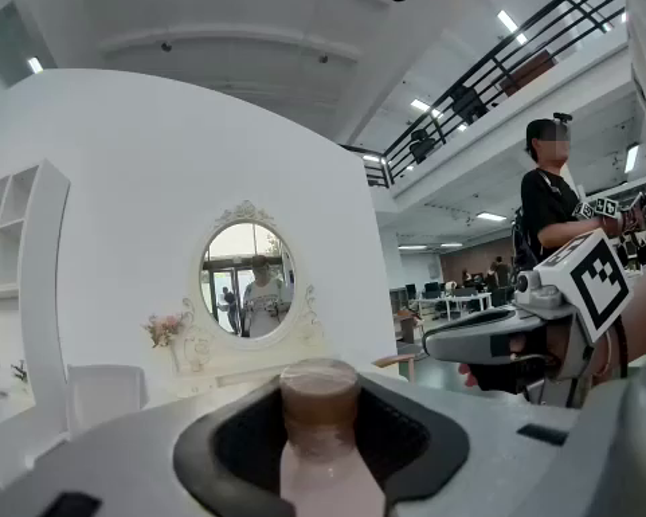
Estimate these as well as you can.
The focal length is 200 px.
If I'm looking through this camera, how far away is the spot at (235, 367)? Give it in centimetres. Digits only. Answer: 79.0
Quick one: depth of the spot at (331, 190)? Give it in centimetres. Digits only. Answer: 125.0
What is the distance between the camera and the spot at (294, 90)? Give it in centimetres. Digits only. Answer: 382.5
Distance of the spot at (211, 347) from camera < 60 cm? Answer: No
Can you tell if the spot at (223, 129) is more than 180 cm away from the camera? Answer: No
